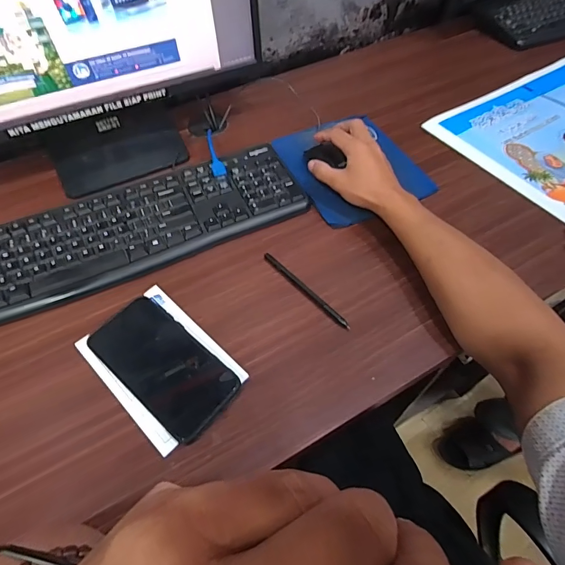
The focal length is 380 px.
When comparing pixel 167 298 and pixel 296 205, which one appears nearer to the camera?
pixel 167 298

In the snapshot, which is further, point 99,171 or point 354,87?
point 354,87

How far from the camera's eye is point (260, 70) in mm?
740

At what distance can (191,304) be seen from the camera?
0.439 metres

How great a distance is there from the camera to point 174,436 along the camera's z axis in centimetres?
35.2

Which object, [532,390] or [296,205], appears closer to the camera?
[532,390]

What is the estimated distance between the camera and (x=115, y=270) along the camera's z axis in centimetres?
45.8

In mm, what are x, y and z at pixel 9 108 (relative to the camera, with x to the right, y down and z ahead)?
(-350, -222, 483)

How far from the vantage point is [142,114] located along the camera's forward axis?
64.0 centimetres

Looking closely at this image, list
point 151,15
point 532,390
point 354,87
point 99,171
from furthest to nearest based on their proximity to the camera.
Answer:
1. point 354,87
2. point 99,171
3. point 151,15
4. point 532,390

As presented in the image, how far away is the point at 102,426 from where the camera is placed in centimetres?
36.7

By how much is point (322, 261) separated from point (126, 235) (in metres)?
0.249

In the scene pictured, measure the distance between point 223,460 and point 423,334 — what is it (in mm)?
245

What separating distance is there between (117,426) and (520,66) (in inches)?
35.48

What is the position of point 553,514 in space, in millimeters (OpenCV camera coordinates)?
(189, 162, 263)

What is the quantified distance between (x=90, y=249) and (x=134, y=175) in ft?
0.514

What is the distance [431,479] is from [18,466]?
103.7 centimetres

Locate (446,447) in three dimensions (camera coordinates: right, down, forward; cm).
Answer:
(44.5, 44.8, 102.6)

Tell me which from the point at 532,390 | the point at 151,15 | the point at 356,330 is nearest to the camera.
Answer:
the point at 532,390

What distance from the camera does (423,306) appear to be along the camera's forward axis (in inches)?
16.96

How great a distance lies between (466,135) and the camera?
0.602 meters

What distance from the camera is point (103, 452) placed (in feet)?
1.166

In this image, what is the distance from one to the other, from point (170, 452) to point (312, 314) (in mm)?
201
